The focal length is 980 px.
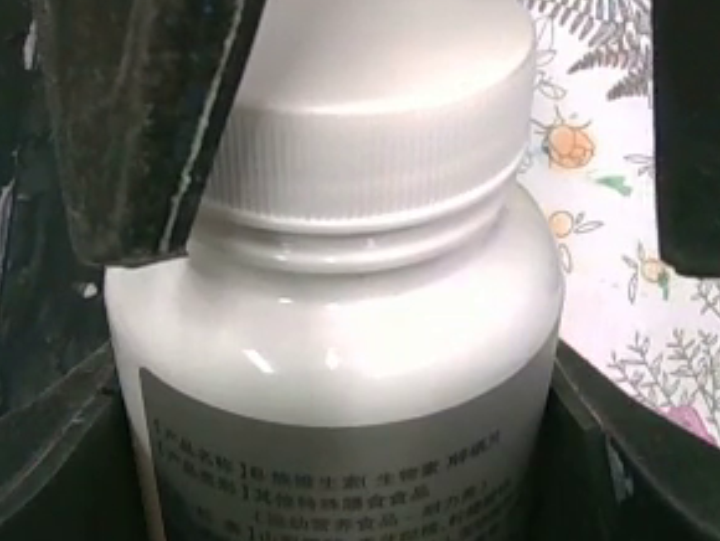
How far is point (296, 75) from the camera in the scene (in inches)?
3.26

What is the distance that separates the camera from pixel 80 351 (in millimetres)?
380

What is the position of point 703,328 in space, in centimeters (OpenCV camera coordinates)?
(11.6, 1.9, 33.2)

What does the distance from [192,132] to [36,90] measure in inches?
15.45

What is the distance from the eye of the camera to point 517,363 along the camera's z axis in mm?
97

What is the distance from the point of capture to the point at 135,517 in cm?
12.3

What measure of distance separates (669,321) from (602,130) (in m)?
0.078

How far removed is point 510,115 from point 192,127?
0.105 feet

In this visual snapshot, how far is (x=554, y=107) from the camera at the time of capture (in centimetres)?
37.3

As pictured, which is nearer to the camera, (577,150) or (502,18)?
(502,18)

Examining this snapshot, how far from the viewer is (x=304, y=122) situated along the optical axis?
79 mm

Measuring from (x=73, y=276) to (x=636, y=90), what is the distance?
0.764ft

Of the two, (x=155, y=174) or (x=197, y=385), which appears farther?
(x=197, y=385)

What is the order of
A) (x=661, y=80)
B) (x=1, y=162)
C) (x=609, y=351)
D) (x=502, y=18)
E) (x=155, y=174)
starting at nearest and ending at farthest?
(x=155, y=174) → (x=502, y=18) → (x=661, y=80) → (x=609, y=351) → (x=1, y=162)

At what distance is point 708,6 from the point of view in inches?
4.68

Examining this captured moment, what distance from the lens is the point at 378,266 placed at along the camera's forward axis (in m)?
0.088

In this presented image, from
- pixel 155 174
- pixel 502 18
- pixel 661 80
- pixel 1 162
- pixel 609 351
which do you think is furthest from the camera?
pixel 1 162

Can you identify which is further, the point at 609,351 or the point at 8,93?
the point at 8,93

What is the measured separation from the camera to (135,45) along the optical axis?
2.57 inches

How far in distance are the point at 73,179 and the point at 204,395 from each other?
0.087 ft

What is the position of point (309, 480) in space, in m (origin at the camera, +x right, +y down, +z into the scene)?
(-0.005, 0.020, 0.096)

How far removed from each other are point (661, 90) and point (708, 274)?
0.080 feet

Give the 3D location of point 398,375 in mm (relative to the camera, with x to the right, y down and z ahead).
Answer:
(4, 10, 91)
